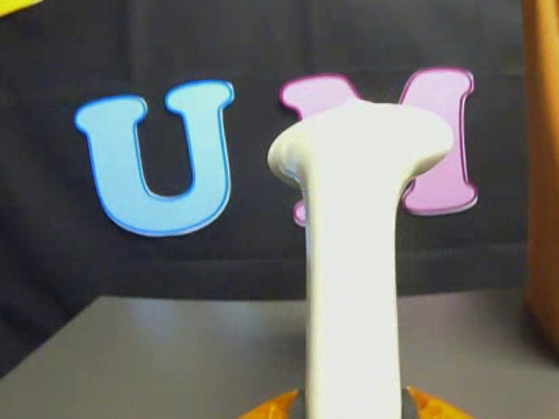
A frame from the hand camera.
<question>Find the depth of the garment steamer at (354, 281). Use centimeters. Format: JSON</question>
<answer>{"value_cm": 13.5}</answer>
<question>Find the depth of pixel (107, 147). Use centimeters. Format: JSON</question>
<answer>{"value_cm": 81.0}</answer>
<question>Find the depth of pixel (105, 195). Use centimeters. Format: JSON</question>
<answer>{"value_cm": 83.5}</answer>
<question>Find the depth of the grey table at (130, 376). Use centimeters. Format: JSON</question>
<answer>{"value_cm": 38.0}</answer>
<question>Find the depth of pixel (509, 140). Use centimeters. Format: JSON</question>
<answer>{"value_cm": 77.3}</answer>
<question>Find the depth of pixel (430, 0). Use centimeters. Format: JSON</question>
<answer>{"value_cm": 72.7}</answer>
